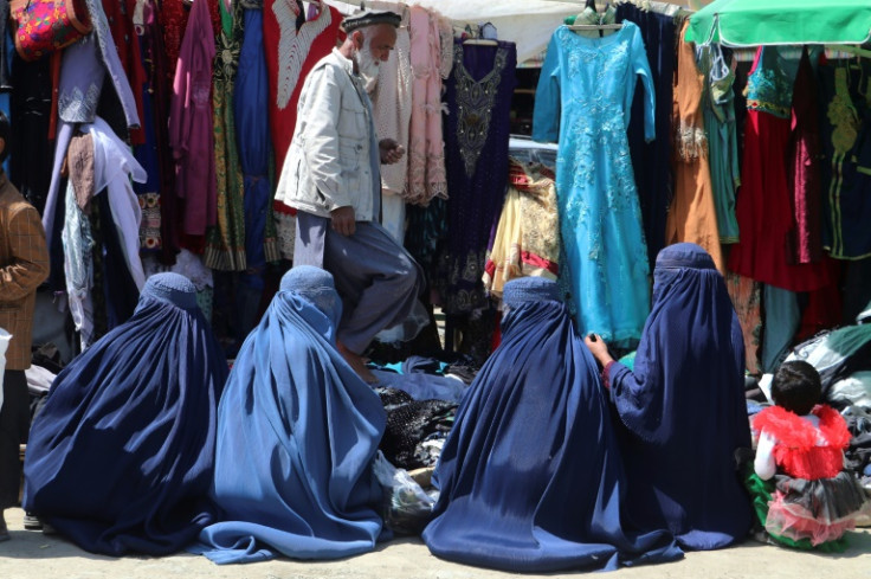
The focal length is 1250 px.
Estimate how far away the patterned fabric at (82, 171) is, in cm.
573.4
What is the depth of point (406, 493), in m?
4.67
